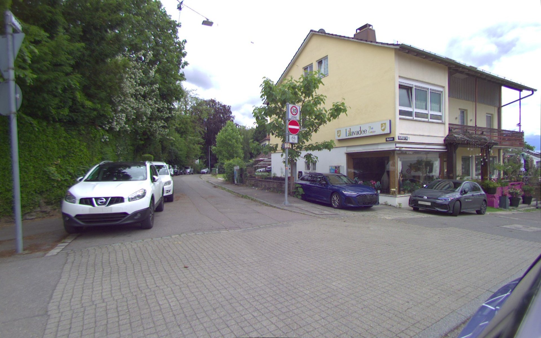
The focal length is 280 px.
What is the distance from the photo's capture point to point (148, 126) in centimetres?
1403

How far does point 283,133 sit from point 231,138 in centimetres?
3317

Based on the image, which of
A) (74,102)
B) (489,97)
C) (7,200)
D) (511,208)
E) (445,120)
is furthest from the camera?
(489,97)

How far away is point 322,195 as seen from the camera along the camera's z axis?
12.5 m

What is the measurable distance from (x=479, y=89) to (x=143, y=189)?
74.6 ft

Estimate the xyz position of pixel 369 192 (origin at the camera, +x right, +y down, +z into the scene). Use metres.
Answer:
(4.11, 1.02, 11.17)

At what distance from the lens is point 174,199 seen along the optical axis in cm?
1214

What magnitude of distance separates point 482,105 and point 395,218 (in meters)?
16.4

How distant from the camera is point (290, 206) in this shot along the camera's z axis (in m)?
10.6

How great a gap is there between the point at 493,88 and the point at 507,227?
55.7 feet

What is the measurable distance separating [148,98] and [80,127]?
14.0 feet

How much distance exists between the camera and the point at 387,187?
1382 centimetres

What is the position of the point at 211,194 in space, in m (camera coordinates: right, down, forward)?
(-2.91, 1.44, 14.74)

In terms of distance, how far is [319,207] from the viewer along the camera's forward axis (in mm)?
10948

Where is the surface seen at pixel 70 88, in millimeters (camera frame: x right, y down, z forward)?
(-5726, -2167, 8174)

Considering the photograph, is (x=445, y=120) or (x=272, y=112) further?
(x=445, y=120)

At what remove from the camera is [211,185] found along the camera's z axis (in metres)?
21.9

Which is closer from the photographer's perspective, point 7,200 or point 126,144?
point 7,200

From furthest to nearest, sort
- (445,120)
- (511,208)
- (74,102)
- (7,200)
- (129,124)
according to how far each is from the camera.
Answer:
(511,208), (445,120), (129,124), (74,102), (7,200)

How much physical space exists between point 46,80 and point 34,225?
136 inches

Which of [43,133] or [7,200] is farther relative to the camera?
[43,133]

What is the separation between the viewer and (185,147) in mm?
52173

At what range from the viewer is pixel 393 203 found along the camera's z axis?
1306 centimetres
